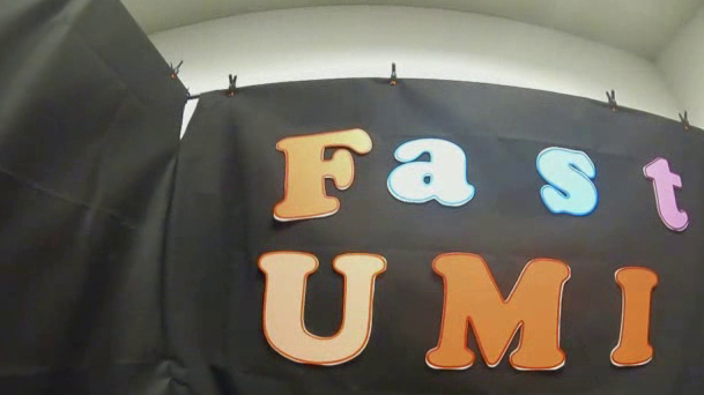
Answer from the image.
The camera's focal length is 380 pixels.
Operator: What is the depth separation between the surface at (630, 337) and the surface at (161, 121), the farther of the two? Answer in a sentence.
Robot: Depth difference is 11.7 in.
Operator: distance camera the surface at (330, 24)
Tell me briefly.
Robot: 58.3 in or so.
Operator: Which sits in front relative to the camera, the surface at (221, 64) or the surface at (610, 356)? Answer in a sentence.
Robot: It's the surface at (610, 356).
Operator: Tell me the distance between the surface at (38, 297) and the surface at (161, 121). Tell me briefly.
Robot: 27.1 in or so.
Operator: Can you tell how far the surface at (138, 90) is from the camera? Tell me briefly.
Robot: 33.8 in or so.
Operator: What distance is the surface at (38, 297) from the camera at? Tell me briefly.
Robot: 18.5 in or so.
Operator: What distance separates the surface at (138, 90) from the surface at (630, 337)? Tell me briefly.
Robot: Just about 59.2 in.
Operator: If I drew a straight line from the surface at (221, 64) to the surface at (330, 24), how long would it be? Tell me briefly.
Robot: 19.5 in or so.
